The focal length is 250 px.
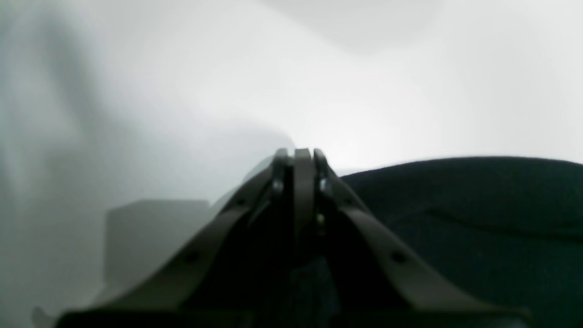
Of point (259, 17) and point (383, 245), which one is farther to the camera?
point (259, 17)

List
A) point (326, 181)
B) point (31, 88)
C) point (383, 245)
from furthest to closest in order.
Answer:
point (31, 88)
point (326, 181)
point (383, 245)

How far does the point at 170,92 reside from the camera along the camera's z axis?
0.134m

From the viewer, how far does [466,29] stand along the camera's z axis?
0.140 metres

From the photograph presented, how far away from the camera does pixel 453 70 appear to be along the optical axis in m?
0.138

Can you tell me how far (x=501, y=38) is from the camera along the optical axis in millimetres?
140

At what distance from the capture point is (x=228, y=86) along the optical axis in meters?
0.135

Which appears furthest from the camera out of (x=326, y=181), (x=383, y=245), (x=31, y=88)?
(x=31, y=88)

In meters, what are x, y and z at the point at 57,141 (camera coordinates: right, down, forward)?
(-0.129, -0.013, 0.131)

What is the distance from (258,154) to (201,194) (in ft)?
0.119

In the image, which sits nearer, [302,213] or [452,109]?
[302,213]

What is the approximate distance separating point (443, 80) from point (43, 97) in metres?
0.221

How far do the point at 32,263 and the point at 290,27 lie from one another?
186 mm

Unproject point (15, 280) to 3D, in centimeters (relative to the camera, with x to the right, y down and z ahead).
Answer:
(-14.6, 5.9, 12.5)

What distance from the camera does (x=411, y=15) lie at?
0.140m

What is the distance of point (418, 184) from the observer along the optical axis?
5.07 inches

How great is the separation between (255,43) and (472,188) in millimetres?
141

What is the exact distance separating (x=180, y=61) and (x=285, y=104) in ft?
0.206

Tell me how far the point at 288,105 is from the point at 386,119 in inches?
2.10

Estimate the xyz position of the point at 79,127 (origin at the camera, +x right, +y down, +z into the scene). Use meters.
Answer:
(-0.117, -0.021, 0.132)

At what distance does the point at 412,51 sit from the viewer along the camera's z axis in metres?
0.139

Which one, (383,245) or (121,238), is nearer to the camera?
(383,245)

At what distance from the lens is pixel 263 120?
0.133 m
